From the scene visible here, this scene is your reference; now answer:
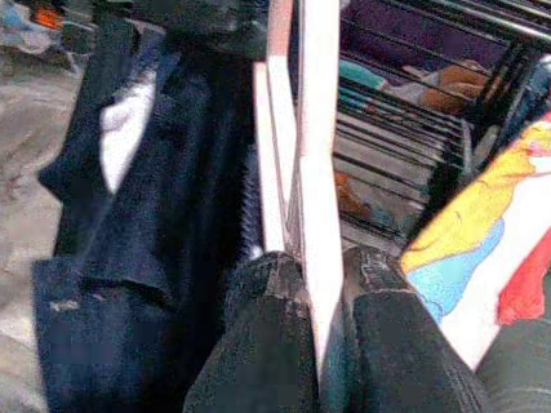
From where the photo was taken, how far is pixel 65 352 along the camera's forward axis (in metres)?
0.260

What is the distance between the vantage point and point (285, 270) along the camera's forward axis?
0.259ft

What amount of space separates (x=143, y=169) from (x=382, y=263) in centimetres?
20.0

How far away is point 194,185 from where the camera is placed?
0.883 feet

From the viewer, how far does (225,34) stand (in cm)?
22.7

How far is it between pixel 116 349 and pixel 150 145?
0.106 meters

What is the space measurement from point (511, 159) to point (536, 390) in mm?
370

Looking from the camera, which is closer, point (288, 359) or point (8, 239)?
point (288, 359)

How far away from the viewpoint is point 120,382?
0.268m

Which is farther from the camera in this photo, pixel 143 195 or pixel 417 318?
pixel 143 195

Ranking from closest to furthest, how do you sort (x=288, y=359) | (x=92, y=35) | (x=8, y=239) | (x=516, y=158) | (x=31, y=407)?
(x=288, y=359) < (x=92, y=35) < (x=516, y=158) < (x=31, y=407) < (x=8, y=239)

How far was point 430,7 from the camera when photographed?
44.6 cm

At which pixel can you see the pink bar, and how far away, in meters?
[316, 163], 0.083 meters

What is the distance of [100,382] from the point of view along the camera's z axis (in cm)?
26.5

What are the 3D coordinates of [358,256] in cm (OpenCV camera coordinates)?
(1.3, 0.8, 8.3)

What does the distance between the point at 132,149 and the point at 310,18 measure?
7.67 inches

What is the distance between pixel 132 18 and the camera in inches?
8.82

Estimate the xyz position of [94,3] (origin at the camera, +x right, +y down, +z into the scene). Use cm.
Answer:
(-7.4, -8.3, 21.7)
